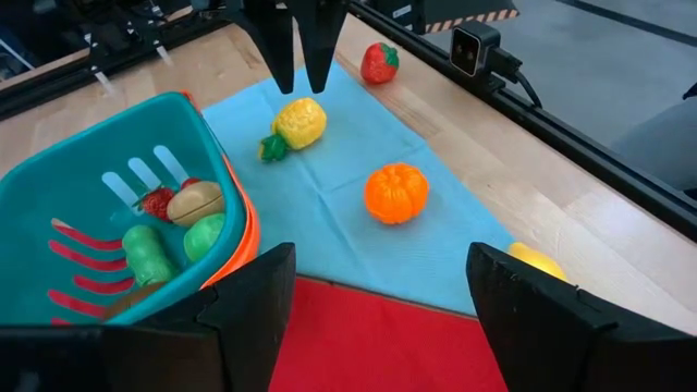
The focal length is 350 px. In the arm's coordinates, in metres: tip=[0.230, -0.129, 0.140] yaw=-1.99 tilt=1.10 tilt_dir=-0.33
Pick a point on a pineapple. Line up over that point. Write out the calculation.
Pineapple: at (295, 122)
Spot straight below the gripper: (414, 389)
Offset right in the image ≈ -0.087 m
Offset up in the image ≈ 0.238 m
Image right, in the arm's axes = (cos(yaw), sin(yaw)) = (cos(-1.99), sin(-1.99)) = (-0.407, -0.913)
Image up, in the arm's axes = (-sin(yaw), cos(yaw)) = (0.913, -0.407)
Move = offset right × image right + offset up × image up = -0.087 × (-0.407, -0.913) + 0.238 × (0.913, -0.407) = (0.253, -0.017) m
Goal = tip + move = (0.230, -0.129) + (0.253, -0.017) = (0.483, -0.146) m
Length of the move = √(0.253² + (-0.017)²) = 0.254 m
Lined up to begin with (within 0.02 m)? 0.254 ≥ 0.02, so no
